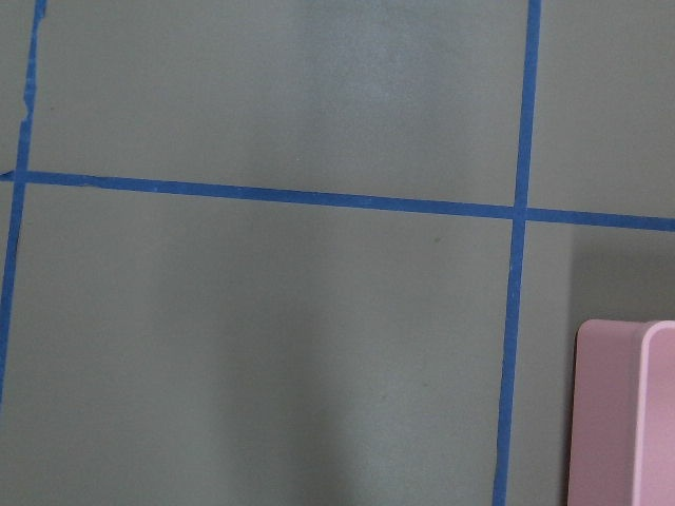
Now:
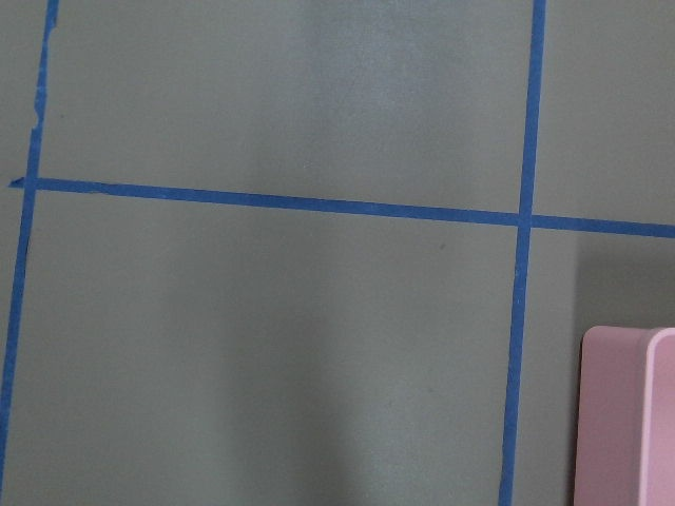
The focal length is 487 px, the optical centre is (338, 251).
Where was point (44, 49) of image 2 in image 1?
[33, 39]
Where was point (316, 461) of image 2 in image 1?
[310, 455]
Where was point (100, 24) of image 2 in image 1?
[90, 15]
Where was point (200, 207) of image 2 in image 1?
[193, 200]
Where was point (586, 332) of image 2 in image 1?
[581, 326]
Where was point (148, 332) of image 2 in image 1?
[140, 327]
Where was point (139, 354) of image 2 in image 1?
[132, 349]
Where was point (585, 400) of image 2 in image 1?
[580, 393]
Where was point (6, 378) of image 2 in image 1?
out of view
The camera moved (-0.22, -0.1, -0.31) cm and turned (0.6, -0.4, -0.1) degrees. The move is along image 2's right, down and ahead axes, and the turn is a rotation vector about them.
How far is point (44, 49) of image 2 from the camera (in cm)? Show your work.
Match in image 1: (33, 39)
Lens distortion: small
With the camera's turn undone = (33, 39) rotated by (-0.6, 0.4, 0.1) degrees = (39, 45)
Parallax in x = 39 − 44 = -5 px, too small to triangulate
Depth by eye ≈ 40.6 cm
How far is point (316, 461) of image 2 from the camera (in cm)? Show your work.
Match in image 1: (310, 455)
Lens distortion: small
With the camera's turn undone = (310, 455) rotated by (-0.6, 0.4, 0.1) degrees = (313, 461)
Parallax in x = 313 − 316 = -3 px, too small to triangulate
Depth by eye ≈ 38.3 cm
